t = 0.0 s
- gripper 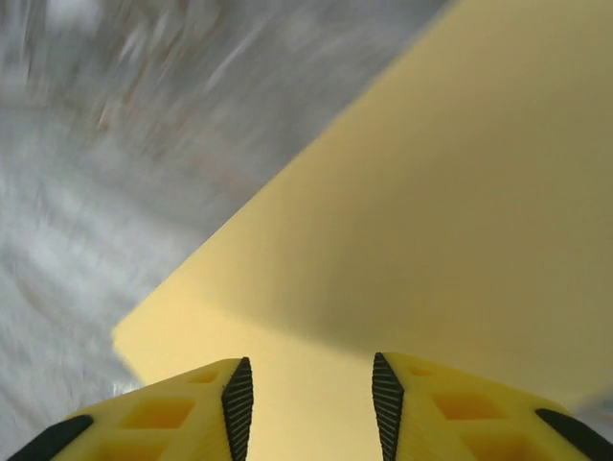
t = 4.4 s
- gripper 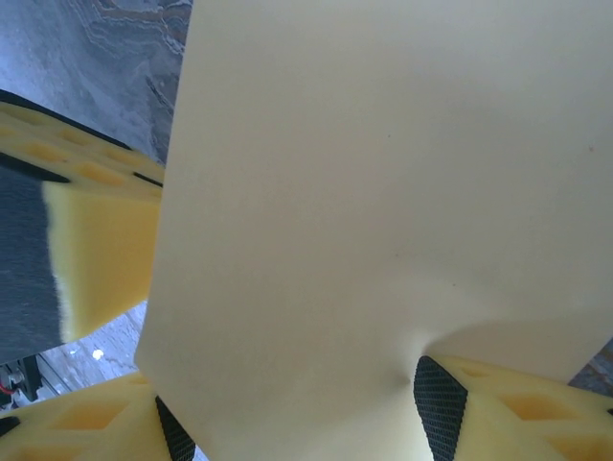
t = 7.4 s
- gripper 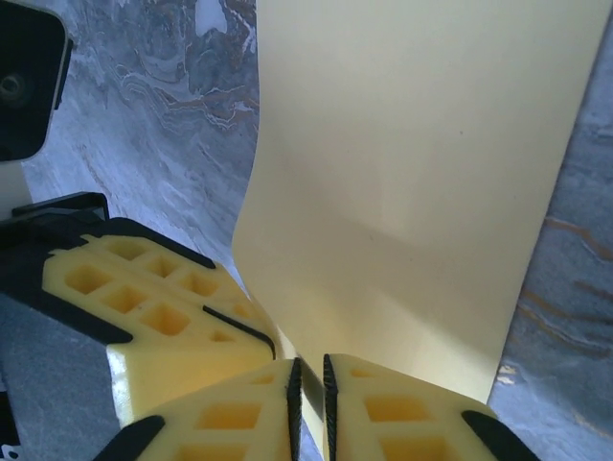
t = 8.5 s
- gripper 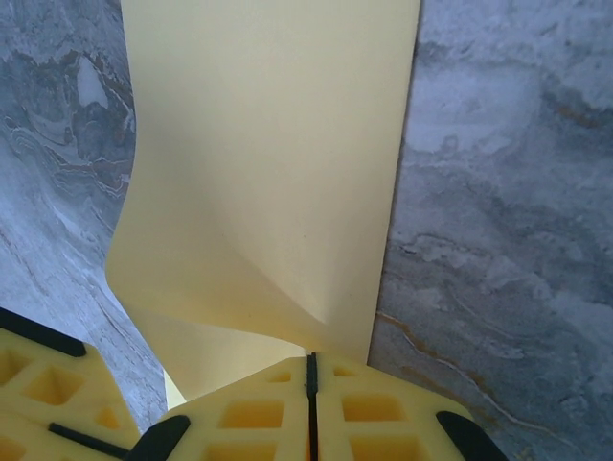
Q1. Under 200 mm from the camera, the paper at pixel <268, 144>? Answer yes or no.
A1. yes

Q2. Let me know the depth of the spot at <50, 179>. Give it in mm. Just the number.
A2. 185

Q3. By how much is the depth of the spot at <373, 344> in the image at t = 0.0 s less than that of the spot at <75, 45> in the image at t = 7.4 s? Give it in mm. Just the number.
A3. 139

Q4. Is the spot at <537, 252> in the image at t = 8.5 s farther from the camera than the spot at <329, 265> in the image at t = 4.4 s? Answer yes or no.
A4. no

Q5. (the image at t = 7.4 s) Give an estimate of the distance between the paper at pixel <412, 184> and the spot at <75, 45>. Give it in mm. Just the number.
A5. 262

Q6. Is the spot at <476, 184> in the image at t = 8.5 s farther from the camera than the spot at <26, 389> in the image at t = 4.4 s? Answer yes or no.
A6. no

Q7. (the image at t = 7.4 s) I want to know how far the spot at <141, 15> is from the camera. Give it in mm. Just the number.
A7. 174

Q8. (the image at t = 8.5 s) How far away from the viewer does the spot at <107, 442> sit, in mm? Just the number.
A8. 81

